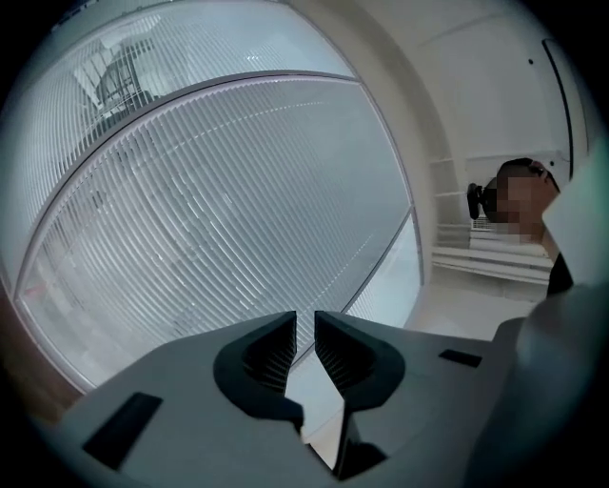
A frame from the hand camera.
Operator: How far away from the viewer does point x=422, y=245 sit? (Unit: inches)
Robot: 49.1 inches
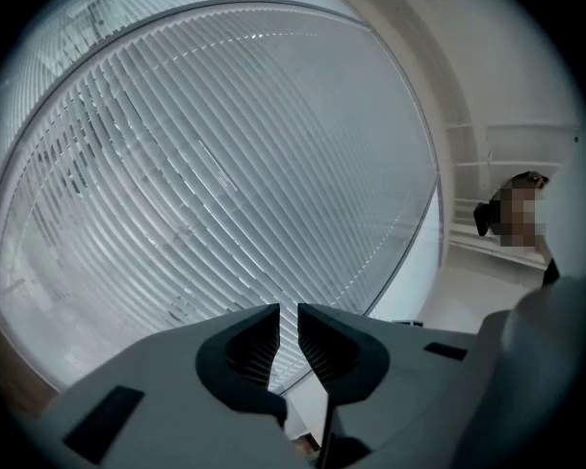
Operator: How far away from the viewer does point x=286, y=306 sit? (Unit: inches)
Robot: 13.0 inches
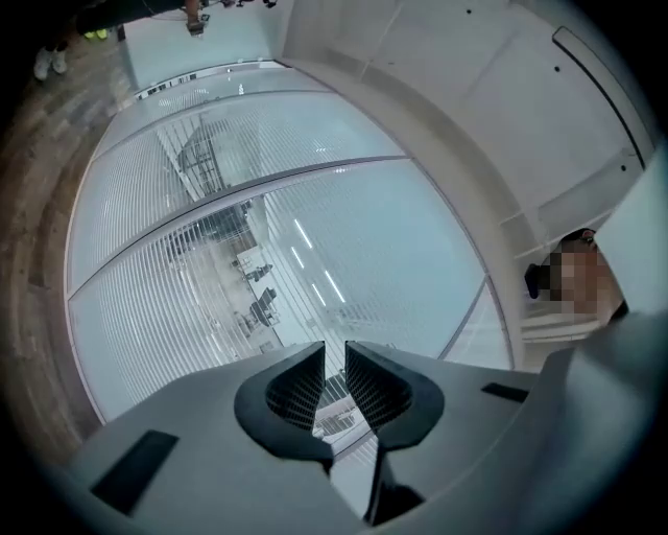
Operator: How far away from the viewer does point x=236, y=300 sit? (Unit: inches)
Robot: 17.9 inches
